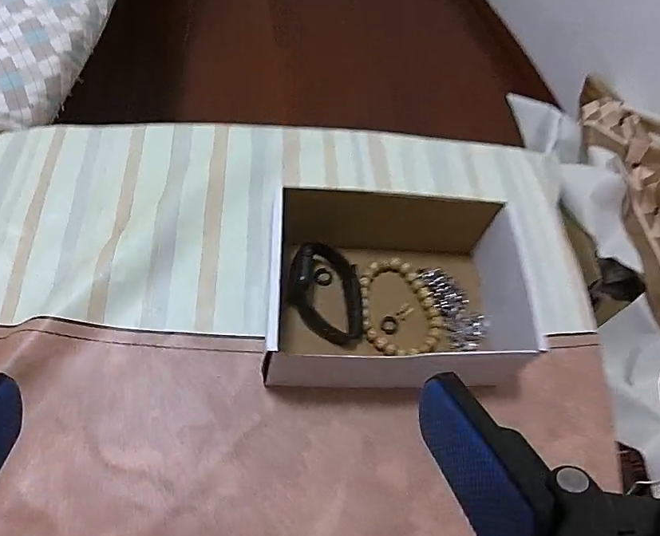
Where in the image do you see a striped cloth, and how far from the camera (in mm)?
[135,219], 373 mm

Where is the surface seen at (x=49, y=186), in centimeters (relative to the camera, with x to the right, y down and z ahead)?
(-24.6, -7.2, 37.8)

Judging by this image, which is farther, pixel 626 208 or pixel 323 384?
pixel 626 208

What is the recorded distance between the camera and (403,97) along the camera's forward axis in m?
1.188

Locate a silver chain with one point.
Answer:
(454, 303)

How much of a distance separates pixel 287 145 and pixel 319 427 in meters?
0.253

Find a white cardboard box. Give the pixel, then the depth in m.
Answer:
[390,368], 0.299 m

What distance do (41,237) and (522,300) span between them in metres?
0.377

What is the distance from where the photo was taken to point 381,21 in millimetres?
1368

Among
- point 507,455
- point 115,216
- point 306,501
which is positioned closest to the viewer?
point 507,455

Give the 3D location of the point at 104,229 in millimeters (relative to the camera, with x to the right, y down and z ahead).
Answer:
(-183, -31, 368)

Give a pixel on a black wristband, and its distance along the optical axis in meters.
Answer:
(322, 295), 0.371 meters

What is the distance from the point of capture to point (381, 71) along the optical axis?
4.044 ft

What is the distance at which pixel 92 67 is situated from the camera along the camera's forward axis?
1.079m

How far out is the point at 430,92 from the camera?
48.12 inches

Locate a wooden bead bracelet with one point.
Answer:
(406,303)

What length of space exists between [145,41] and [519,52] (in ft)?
3.597

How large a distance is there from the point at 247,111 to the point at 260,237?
77.2cm

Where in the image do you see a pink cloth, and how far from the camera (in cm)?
(215, 530), 27.5 cm

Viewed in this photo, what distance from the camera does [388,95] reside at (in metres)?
1.183

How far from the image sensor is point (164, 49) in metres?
1.151

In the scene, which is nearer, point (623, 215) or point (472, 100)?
point (623, 215)

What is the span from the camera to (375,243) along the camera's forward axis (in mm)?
391
